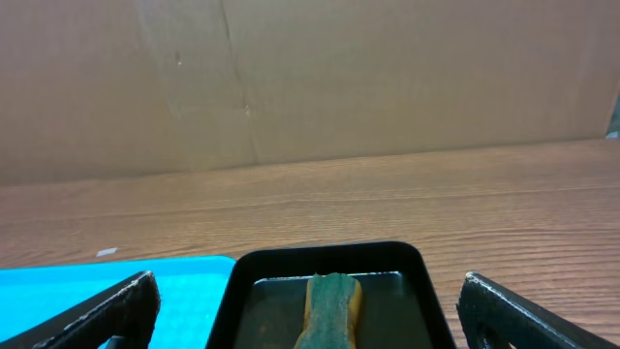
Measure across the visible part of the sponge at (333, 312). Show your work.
Physical span ≈ 4.8 cm
Edges: (304, 309), (357, 316)
Span in pixels = √((357 - 304)² + (316 - 309)²) = 53 px
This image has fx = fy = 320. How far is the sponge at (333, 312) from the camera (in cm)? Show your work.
Distance = focal length × physical span / span in pixels = 320 × 4.8 / 53 = 29.0 cm
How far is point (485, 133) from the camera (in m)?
0.61
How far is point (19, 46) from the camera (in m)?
0.58
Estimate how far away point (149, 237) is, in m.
0.47
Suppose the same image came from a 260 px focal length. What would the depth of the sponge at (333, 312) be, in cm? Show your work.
Distance = focal length × physical span / span in pixels = 260 × 4.8 / 53 = 23.5 cm
